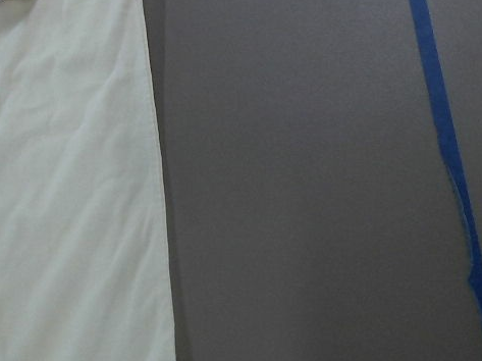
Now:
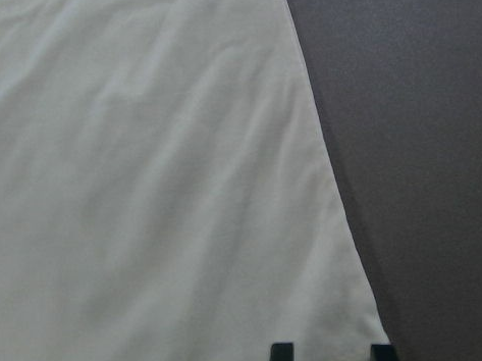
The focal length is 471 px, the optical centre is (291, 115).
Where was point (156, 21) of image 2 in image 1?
[58, 151]
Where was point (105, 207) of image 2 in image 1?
[8, 309]
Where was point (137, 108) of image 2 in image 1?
[37, 228]
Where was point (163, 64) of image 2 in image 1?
[59, 191]
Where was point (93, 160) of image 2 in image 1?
[2, 270]
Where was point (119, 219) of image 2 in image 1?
[17, 320]
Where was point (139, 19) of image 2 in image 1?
[45, 148]
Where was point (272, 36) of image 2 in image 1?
[143, 172]
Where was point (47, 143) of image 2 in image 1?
out of view
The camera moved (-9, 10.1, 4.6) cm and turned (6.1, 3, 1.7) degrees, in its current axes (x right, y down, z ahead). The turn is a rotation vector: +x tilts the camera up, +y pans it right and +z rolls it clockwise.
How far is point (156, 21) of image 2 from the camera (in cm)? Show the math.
Same point in image 1: (58, 151)
Lens distortion: small
With the camera's turn undone = (58, 151) rotated by (-6.1, -3, -1.7) degrees = (25, 211)
Disparity in y = 211 - 21 = 190 px
Pixels from centre = 211 - 115 = 96 px
Depth = (focal length * move down - pixels from centre * move ahead) / disparity = (471 * 10.1 - 96 * 4.6) / 190 = (4757.1 - 441.6) / 190 = 4315.5 / 190 = 22.7 cm
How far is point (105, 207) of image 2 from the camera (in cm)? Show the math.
Same point in image 1: (8, 309)
Lens distortion: small
With the camera's turn undone = (8, 309) rotated by (-6.1, -3, -1.7) degrees = (-36, 388)
Disparity in y = 388 - 207 = 181 px
Pixels from centre = 388 - 115 = 273 px
Depth = (focal length * move down - pixels from centre * move ahead) / disparity = (471 * 10.1 - 273 * 4.6) / 181 = (4757.1 - 1255.8) / 181 = 3501.3 / 181 = 19.3 cm
